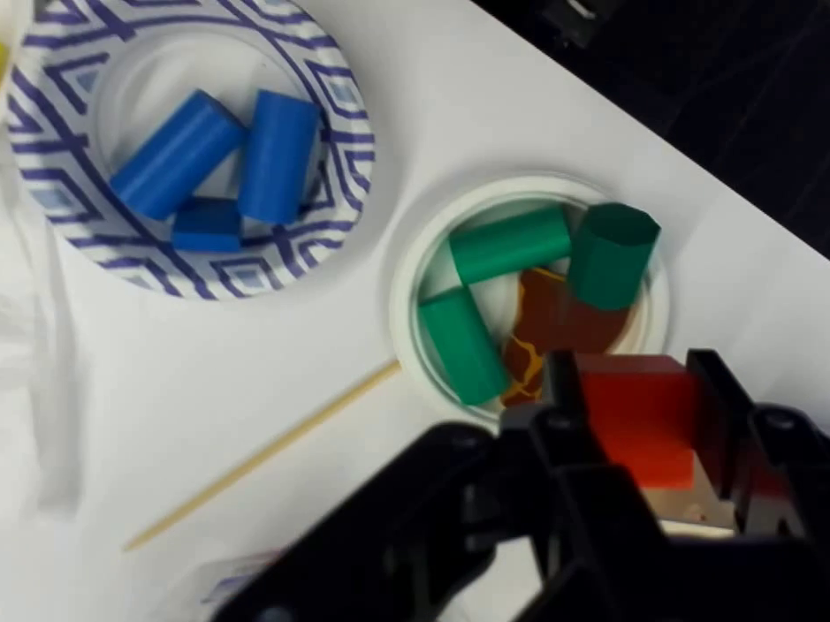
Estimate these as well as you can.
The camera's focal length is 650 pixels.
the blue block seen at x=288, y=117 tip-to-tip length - 6.2 centimeters
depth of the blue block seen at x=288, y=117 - 31.5 centimeters
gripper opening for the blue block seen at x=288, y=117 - 2.9 centimeters
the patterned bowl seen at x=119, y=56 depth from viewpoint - 31.0 centimeters
